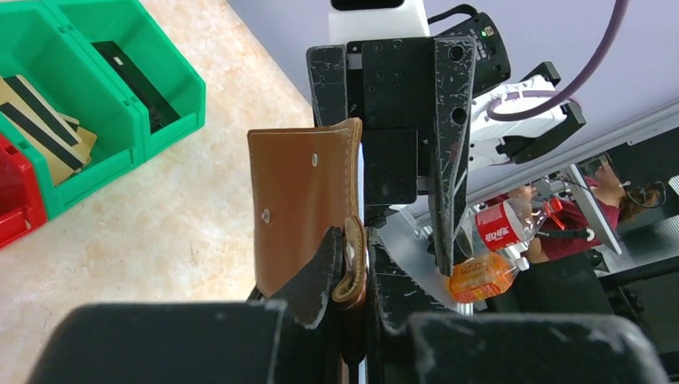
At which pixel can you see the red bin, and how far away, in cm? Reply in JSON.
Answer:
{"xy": [7, 213], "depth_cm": 32.5}

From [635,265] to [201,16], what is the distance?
16.964ft

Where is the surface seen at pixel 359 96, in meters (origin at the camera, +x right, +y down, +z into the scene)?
(0.011, -0.055, 0.219)

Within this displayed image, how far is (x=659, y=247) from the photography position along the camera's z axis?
4115mm

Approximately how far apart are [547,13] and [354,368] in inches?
31.81

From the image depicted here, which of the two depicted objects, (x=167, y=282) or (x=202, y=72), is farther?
(x=202, y=72)

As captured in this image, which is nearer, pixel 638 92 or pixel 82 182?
pixel 82 182

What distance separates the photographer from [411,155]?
225 mm

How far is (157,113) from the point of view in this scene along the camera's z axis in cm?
49.8

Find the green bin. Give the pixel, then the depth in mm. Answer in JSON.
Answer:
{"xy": [162, 71], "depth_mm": 514}

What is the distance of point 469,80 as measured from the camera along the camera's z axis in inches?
7.72

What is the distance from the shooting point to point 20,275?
0.350 m

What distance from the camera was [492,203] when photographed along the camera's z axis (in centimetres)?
98.0

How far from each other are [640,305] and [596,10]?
475.0cm

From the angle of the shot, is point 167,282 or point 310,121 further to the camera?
point 310,121

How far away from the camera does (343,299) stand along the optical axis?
8.1 cm

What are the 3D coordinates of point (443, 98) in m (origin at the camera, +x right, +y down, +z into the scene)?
(0.054, -0.049, 0.198)

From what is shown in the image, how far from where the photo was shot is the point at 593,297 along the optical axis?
8.121ft

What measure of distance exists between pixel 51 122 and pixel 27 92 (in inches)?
1.44
